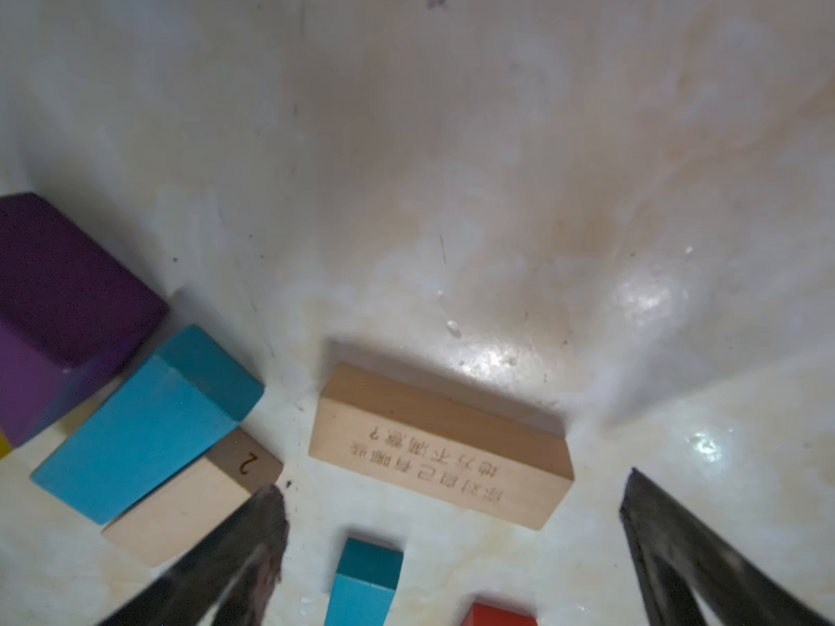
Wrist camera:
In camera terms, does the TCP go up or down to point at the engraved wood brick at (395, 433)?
up
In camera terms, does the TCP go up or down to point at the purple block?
up
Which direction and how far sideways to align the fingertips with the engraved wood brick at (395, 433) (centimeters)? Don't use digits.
left by two centimetres
